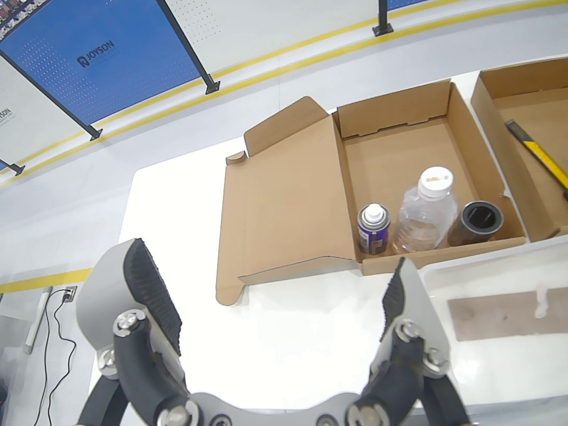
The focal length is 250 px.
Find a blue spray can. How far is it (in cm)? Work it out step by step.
Position in the image: (374, 231)
Opposite edges: (357, 229), (388, 229)
Span in pixels = 388 - 357 = 31 px
Actual span ≈ 4.2 cm
Depth = focal length * actual span / span in pixels = 250 * 4.2 / 31 = 33.9 cm
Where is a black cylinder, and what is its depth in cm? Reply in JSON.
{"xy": [481, 222], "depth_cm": 33.6}
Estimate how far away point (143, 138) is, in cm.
226.6
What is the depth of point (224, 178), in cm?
59.5
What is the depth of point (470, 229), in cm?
32.5
